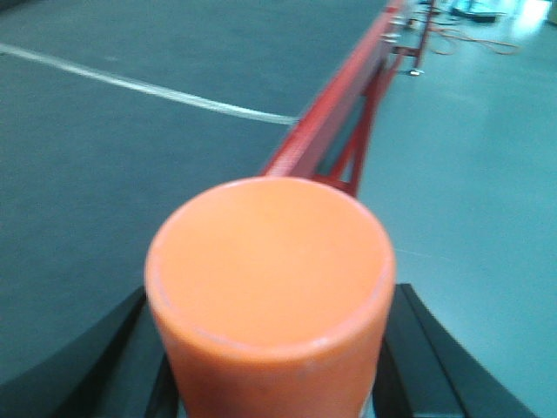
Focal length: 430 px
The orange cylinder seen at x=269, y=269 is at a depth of 3.4 inches.
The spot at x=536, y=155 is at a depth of 86.8 inches.
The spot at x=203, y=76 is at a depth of 31.8 inches.
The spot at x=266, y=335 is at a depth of 2.9 inches.
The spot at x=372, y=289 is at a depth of 3.1 inches.
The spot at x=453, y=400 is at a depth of 2.9 inches.
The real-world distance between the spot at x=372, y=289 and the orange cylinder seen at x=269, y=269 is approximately 0.8 inches.
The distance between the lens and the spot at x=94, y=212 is 20.1 inches.
